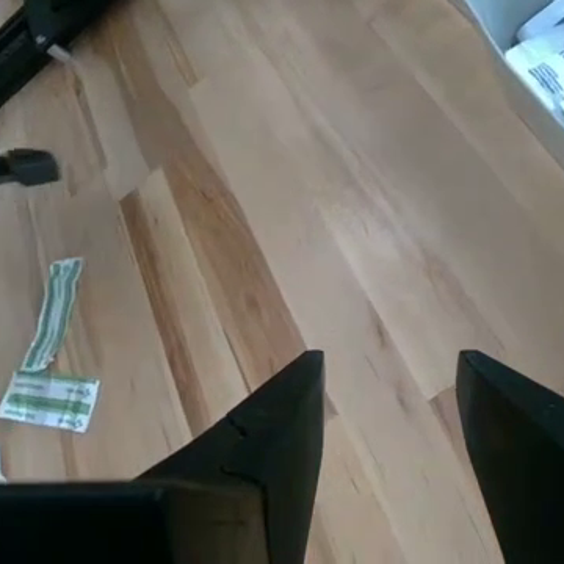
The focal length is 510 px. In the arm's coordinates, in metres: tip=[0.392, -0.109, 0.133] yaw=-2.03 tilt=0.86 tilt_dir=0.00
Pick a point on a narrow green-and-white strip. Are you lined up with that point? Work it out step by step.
Narrow green-and-white strip: at (66, 268)
Where the gripper would land if lowered vertically: (515, 430)
Offset right in the picture ~ -0.313 m
Offset up in the picture ~ 0.130 m
Picture right, in the arm's axes = (cos(yaw), sin(yaw)) = (cos(-2.03), sin(-2.03)) = (-0.443, -0.896)
Picture up, in the arm's axes = (-sin(yaw), cos(yaw)) = (0.896, -0.443)
Move = offset right * picture right + offset up * picture up = -0.313 * (-0.443, -0.896) + 0.130 * (0.896, -0.443) = (0.255, 0.223) m
New position = tip + move = (0.392, -0.109) + (0.255, 0.223) = (0.647, 0.114) m
Length of the move = sqrt(0.255**2 + 0.223**2) = 0.339 m
Lined up (within 0.02 m)? 0.339 >= 0.02, so no
